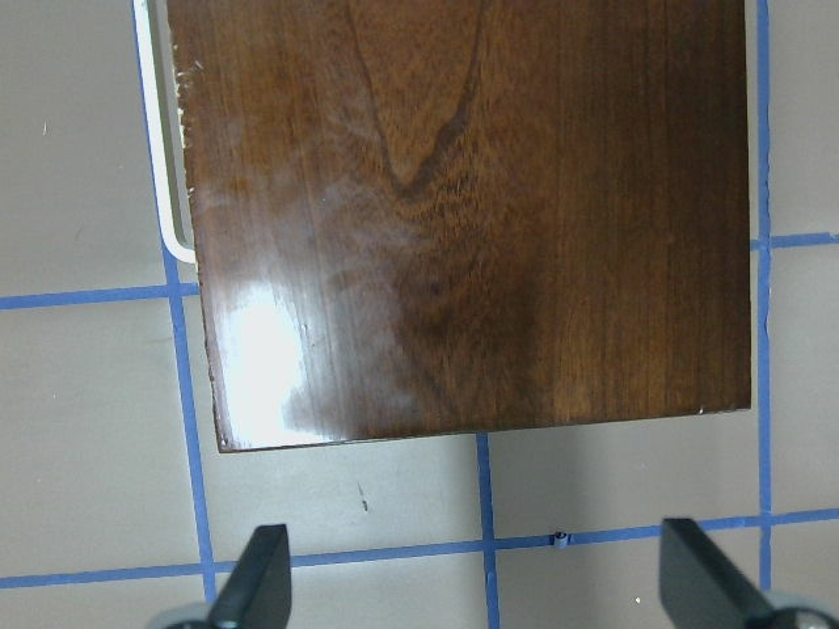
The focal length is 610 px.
L/R of the white handle w.r.t. gripper: Left
Image vertical correction to aim the gripper at the white handle: Up
end effector approach offset of the white handle: 18 cm
